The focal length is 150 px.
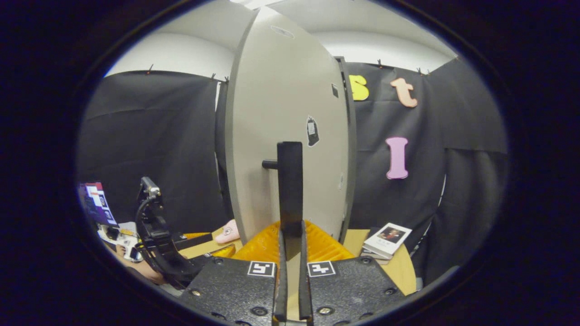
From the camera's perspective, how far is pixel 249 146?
4.94 inches

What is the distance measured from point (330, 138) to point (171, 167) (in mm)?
753

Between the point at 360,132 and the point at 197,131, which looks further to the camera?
the point at 360,132

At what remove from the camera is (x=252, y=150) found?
0.128 m

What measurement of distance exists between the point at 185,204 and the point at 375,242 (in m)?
0.977

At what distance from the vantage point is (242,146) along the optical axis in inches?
4.71

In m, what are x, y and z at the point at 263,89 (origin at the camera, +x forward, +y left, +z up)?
(0.131, 0.029, 0.092)

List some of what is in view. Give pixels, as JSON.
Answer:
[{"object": "monitor", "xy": [97, 203]}]

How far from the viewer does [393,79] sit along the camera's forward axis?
0.726m

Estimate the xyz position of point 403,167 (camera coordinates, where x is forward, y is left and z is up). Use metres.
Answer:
(0.751, -0.744, -0.005)

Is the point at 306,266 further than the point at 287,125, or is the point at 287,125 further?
the point at 287,125

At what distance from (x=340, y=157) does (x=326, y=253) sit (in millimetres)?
294

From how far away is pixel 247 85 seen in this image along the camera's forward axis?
115mm

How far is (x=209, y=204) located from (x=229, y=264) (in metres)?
0.875

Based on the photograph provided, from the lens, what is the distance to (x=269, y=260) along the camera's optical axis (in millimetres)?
75

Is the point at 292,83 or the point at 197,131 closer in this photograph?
the point at 292,83

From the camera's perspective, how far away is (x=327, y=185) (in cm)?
28.5

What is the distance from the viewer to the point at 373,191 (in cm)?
81.6
